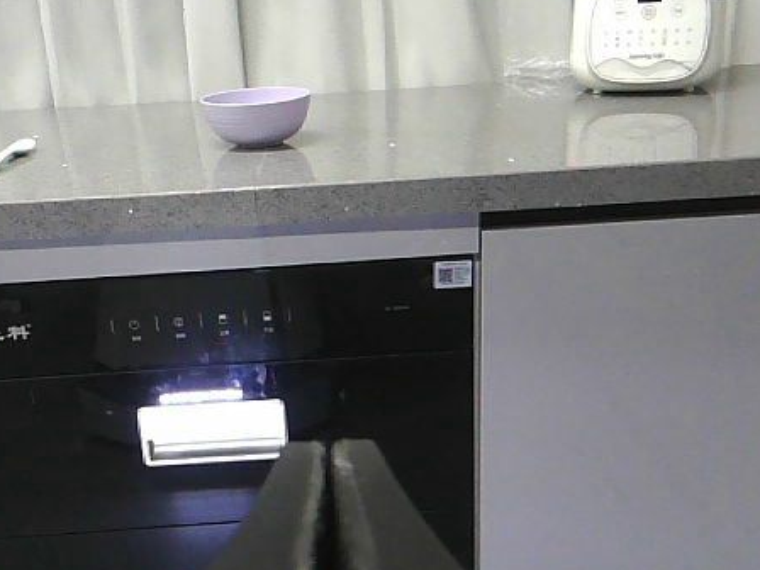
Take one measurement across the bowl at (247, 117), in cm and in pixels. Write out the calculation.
Actual size ≈ 11.1 cm
Endpoints: (207, 117), (304, 117)
Size in the image = 304 − 207 = 97 px
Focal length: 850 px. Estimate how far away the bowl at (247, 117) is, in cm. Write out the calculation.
Depth = focal length × actual size ÷ size in the image = 850 × 11.1 ÷ 97 = 97.3 cm
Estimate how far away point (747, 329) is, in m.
0.91
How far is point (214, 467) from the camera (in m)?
0.97
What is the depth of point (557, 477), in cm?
98.1
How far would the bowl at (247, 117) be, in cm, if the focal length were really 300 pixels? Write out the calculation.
Depth = focal length × actual size ÷ size in the image = 300 × 11.1 ÷ 97 = 34.3 cm
